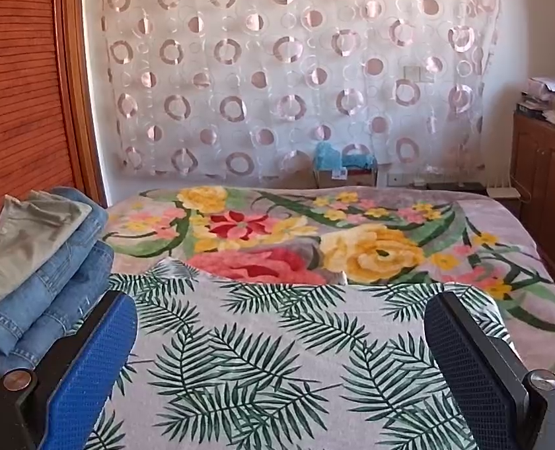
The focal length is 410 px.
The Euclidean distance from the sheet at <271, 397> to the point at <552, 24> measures 2.25 m.
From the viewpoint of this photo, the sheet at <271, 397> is 0.37 m away.
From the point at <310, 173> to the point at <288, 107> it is 0.37 m.
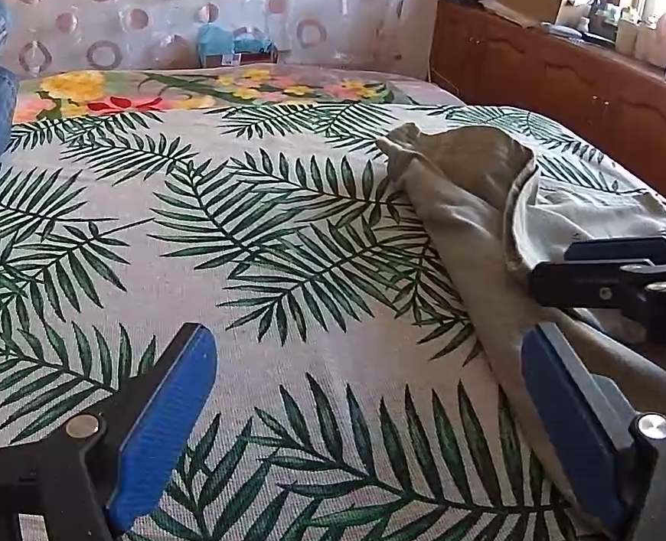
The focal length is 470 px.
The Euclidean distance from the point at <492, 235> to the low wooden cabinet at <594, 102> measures 1.39 m.
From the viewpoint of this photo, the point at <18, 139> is 0.31 m away.
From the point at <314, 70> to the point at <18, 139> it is 1.14 m.
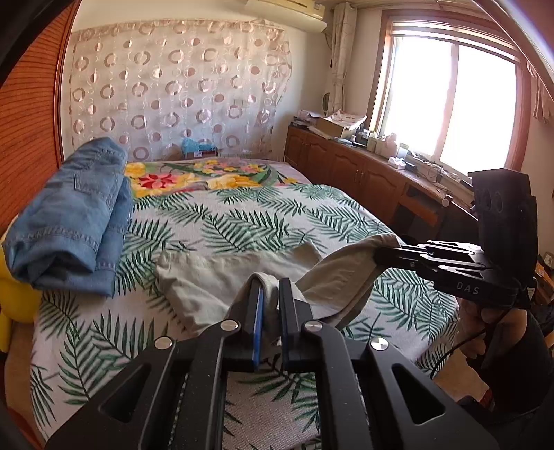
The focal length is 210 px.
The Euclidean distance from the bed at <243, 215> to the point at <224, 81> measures 1.82 m.
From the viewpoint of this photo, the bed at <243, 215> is 0.38 m away.
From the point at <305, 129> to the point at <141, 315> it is 2.12 m.
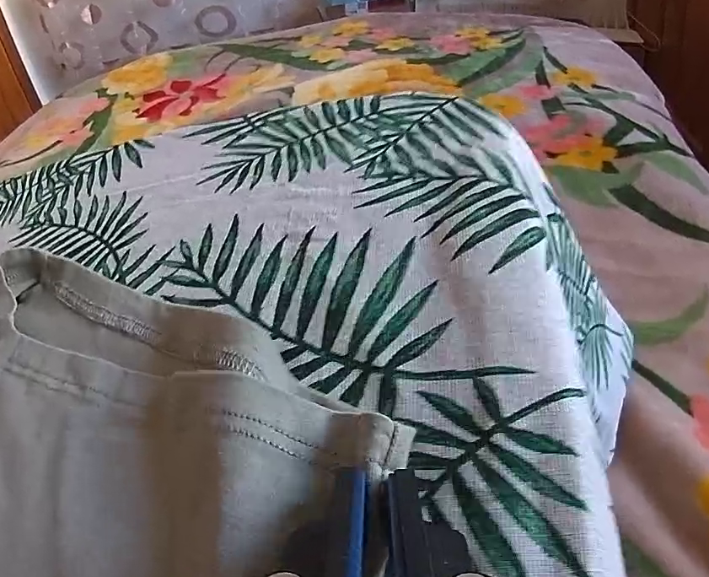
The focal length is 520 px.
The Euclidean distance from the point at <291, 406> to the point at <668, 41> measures 1.78 m.
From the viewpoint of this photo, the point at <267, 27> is 1.77 m away.
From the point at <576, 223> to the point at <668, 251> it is 0.11 m.
